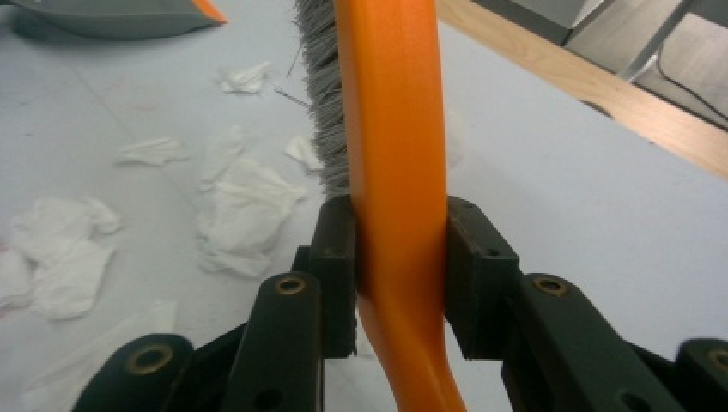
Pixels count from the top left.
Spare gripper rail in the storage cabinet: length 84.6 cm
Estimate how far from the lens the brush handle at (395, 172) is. Depth: 3.4 inches.
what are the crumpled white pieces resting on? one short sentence They're lying on the table top.
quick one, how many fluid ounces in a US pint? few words 16 US fluid ounces
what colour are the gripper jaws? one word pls Black
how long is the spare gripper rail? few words 84.6 cm
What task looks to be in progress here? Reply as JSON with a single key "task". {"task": "sweeping up crumpled white scraps with a brush"}
